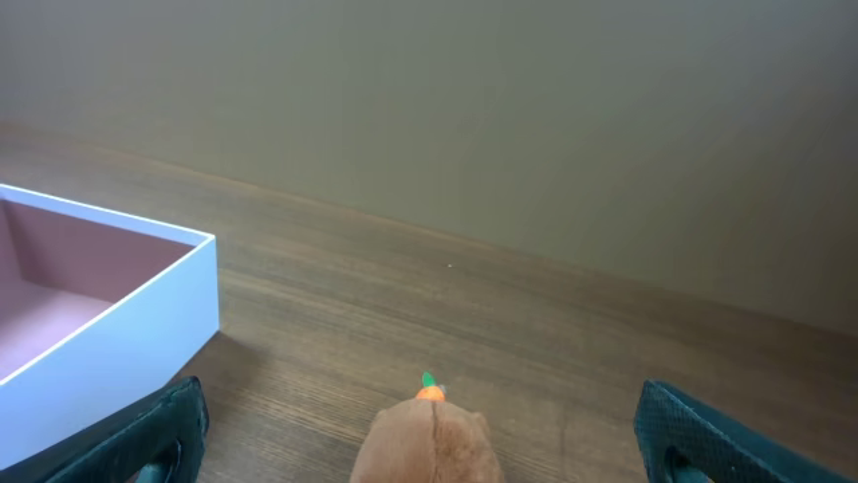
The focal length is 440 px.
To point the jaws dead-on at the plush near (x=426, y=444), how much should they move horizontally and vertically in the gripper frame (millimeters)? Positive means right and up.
1, -105

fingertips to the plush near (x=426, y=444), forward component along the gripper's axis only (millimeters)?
77

